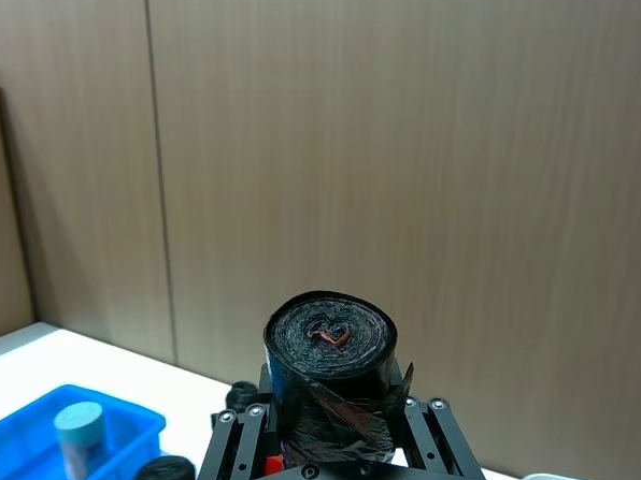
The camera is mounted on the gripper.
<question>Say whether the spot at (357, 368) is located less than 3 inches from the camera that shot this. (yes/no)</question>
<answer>No.</answer>
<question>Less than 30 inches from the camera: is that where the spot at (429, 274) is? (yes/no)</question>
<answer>Yes.</answer>
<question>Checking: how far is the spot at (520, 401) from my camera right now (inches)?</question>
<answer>19.2 inches, roughly.</answer>
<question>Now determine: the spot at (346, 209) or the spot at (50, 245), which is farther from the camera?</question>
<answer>I'd go with the spot at (50, 245).</answer>
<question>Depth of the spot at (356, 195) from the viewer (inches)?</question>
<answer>Depth: 20.6 inches.</answer>
